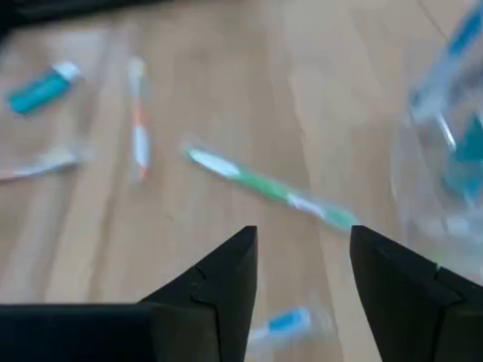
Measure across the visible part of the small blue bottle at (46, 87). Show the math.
Real size ≈ 9.2 cm
Opposite edges: (12, 110), (77, 67)
Size in pixels = √((77 - 12)² + (110 - 67)²) = 78 px
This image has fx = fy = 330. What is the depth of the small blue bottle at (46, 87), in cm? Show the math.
Distance from the camera = focal length · real size / size in pixels = 330 · 9.2 / 78 = 38.9 cm
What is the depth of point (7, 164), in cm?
36.2
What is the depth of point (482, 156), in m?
0.220
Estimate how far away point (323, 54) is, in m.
0.383
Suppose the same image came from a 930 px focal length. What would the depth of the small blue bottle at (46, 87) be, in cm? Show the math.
Distance from the camera = focal length · real size / size in pixels = 930 · 9.2 / 78 = 109.7 cm
